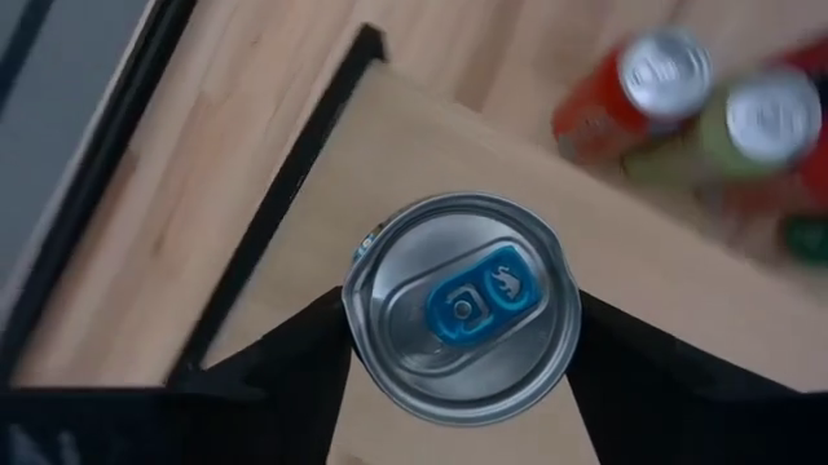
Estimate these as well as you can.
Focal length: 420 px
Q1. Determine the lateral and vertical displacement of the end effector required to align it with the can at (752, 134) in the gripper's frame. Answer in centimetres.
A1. 18.3 centimetres right, 2.9 centimetres up

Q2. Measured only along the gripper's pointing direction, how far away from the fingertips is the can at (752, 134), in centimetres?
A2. around 14.9 centimetres

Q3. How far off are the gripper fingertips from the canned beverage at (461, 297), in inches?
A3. around 0.9 inches

